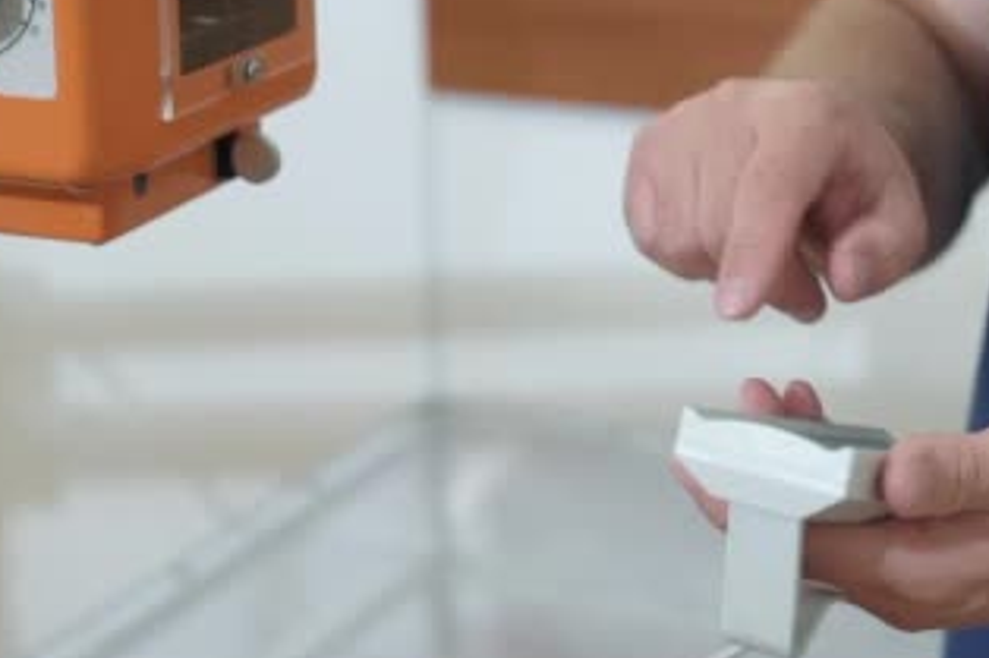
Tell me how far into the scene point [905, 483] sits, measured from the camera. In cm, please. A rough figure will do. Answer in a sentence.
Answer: It's roughly 103 cm from the lens.
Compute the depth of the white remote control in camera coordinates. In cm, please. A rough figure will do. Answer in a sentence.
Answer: Its depth is about 103 cm.
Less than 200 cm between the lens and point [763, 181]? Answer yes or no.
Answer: Yes.
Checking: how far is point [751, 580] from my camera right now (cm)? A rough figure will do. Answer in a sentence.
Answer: I'd estimate 104 cm.
